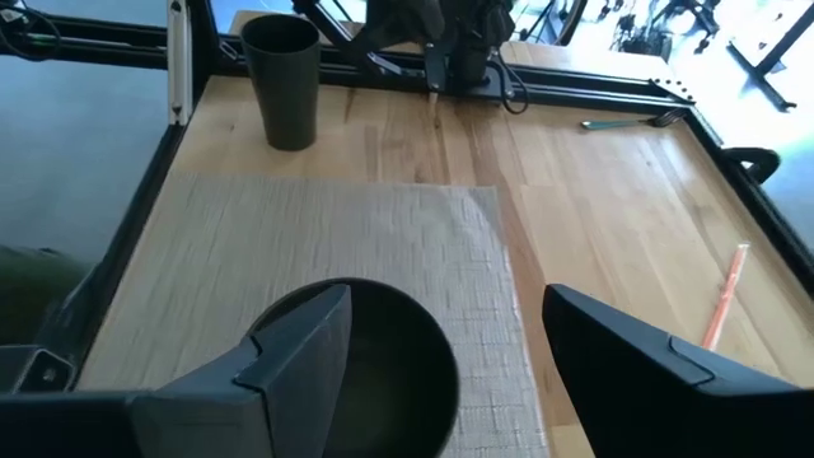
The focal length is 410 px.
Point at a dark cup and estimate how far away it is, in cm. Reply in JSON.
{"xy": [277, 36], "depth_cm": 44.2}
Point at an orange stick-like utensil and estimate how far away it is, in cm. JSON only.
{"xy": [721, 311], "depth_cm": 44.2}
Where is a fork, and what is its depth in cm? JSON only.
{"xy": [659, 121], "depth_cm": 64.7}
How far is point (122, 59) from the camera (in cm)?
54.8
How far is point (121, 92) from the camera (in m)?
0.532
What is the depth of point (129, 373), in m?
0.322
